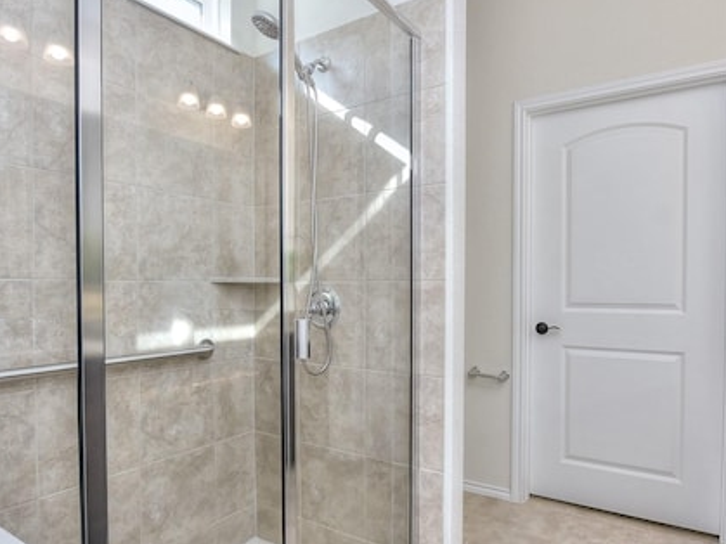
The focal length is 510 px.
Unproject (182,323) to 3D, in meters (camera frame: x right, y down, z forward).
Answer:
(-0.61, 0.18, 1.74)

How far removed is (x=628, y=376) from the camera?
8.09 ft

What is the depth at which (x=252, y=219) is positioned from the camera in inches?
64.0

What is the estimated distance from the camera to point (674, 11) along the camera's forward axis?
7.69 ft

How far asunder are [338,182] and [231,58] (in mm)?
518

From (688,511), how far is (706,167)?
5.20 ft

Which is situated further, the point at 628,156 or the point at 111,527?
the point at 628,156

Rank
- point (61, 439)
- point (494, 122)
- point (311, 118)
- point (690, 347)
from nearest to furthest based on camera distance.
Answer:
point (61, 439)
point (311, 118)
point (690, 347)
point (494, 122)

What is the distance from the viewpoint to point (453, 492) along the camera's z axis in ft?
5.92

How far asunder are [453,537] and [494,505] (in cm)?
94

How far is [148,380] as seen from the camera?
5.46ft

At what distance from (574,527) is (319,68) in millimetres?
2293

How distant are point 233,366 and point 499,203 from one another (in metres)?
1.74

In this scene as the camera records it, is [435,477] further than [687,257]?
No

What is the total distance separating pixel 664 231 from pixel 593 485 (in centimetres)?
131

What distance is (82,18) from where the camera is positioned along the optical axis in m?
0.97

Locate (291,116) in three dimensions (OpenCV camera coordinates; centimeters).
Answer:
(-19, -42, 144)

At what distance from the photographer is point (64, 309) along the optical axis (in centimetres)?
137

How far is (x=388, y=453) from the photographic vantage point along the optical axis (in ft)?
5.93

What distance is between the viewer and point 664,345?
7.80 feet

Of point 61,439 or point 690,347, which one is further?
point 690,347

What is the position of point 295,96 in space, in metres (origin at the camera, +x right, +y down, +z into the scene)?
(-0.19, -0.49, 1.47)

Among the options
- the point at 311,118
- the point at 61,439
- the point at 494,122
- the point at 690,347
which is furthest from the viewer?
the point at 494,122
